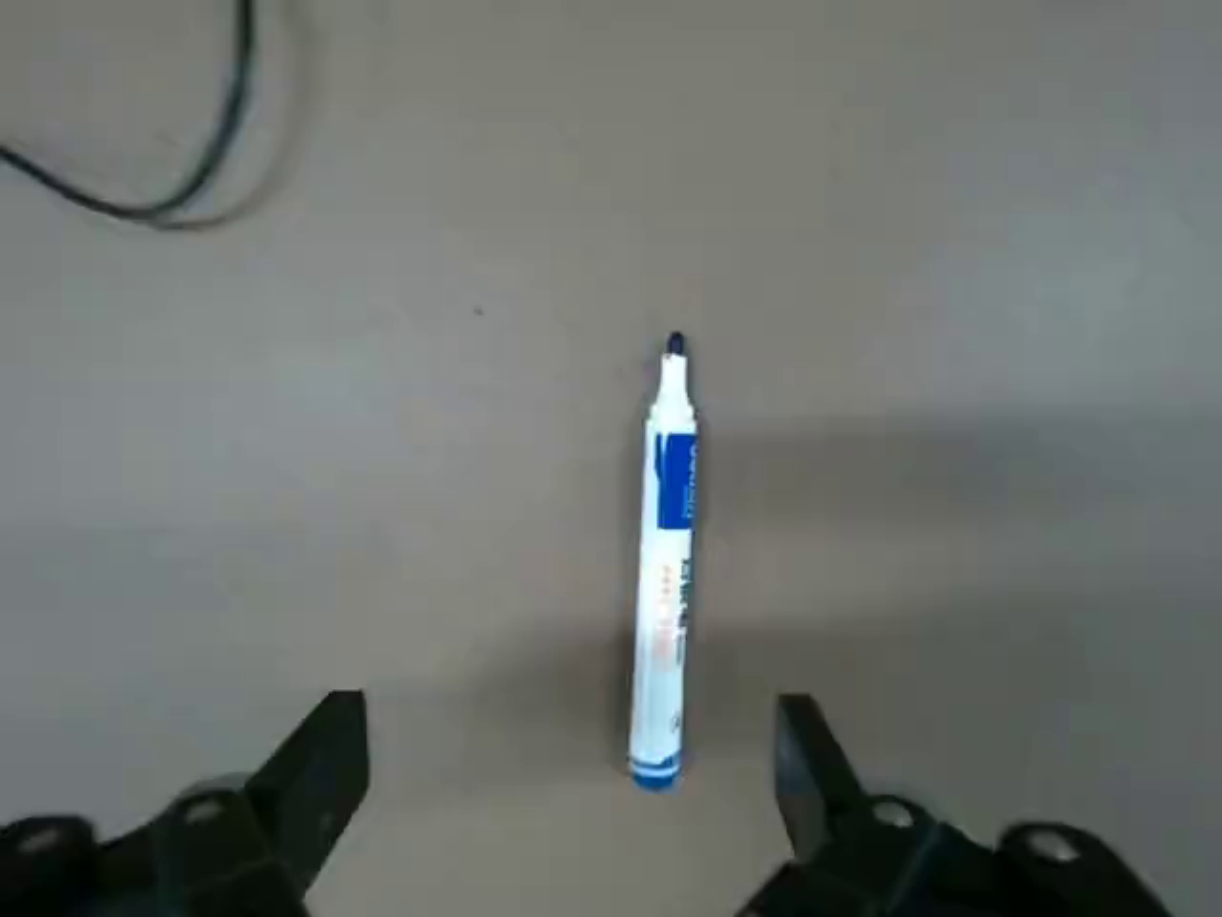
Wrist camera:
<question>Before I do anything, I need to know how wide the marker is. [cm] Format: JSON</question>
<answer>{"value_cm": 1.7}</answer>
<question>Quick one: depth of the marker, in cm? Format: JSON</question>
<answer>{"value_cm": 22.0}</answer>
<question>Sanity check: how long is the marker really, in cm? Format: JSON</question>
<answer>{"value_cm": 13.7}</answer>
